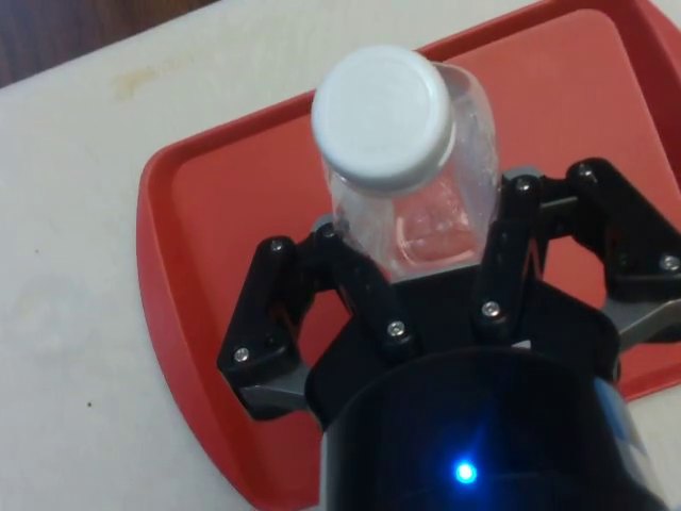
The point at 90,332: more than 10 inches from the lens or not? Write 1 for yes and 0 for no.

1

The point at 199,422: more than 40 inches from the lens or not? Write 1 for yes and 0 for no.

0

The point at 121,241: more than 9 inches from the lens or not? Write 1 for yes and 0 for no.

1

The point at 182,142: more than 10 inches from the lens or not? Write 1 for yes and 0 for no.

1

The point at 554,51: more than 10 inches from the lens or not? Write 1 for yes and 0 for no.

1

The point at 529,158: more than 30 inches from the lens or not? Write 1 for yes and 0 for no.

0

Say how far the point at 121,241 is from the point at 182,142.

3.3 inches

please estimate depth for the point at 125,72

18.5 inches

